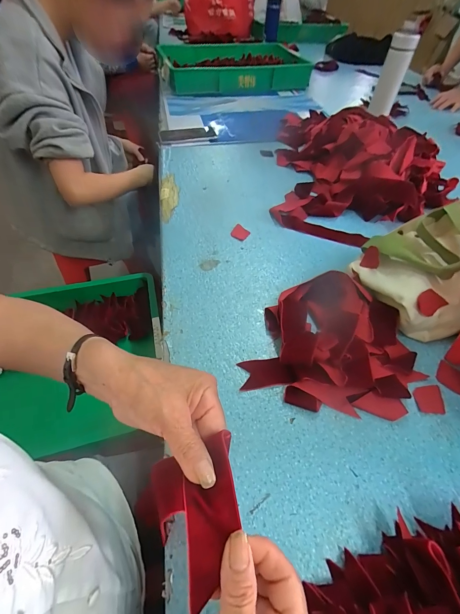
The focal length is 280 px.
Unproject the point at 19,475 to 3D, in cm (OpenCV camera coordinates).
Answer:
(-14.6, 11.6, 19.5)

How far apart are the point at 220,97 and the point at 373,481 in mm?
1172

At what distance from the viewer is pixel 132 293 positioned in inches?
27.91

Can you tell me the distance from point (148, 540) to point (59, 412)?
0.767 ft

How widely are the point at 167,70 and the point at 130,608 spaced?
4.477 feet

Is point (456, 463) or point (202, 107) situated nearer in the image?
point (456, 463)

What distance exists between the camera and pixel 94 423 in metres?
0.47

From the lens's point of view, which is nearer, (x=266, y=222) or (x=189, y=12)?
(x=266, y=222)

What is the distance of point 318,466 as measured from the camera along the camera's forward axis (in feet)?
0.99

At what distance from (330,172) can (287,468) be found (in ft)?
2.08

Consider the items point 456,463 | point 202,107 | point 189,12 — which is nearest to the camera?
point 456,463

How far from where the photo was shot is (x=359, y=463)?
0.30 m

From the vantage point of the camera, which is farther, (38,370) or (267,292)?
(267,292)

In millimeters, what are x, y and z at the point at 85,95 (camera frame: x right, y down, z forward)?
(-327, -478, 638)

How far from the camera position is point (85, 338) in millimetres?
249

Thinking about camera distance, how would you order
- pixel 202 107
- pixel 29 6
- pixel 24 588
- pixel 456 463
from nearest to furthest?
pixel 24 588, pixel 456 463, pixel 29 6, pixel 202 107

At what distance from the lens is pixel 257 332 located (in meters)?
0.41

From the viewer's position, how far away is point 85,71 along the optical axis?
73.7 cm

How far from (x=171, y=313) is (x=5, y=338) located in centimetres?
20.1

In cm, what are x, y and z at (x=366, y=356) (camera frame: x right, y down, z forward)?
(16.8, 6.1, 34.7)

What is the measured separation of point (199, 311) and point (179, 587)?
0.30 metres

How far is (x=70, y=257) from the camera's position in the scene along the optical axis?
2.783 ft

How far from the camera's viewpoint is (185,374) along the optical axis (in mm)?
231
